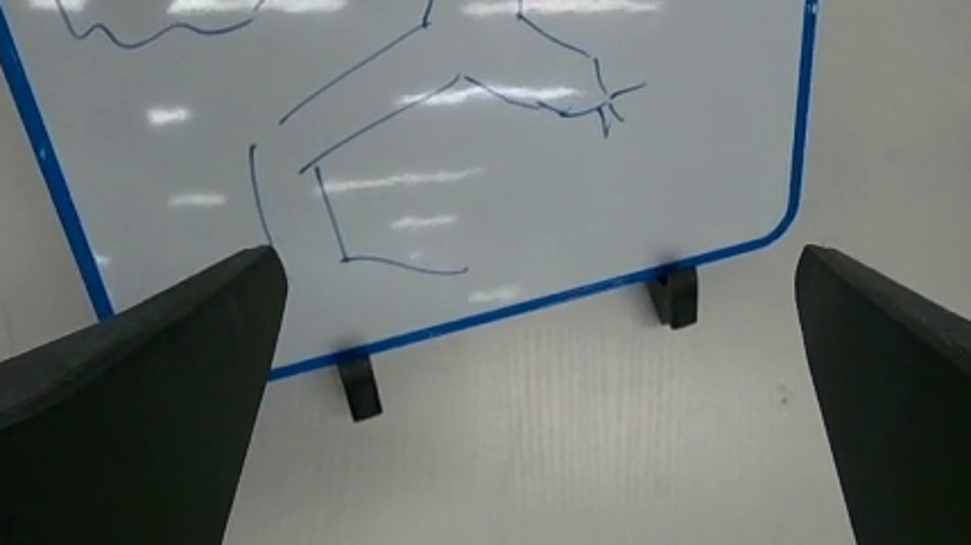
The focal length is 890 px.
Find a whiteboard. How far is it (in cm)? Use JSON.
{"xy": [474, 53], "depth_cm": 32.6}
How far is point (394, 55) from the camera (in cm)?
31.6
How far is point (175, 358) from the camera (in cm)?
10.8
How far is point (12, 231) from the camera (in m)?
0.380
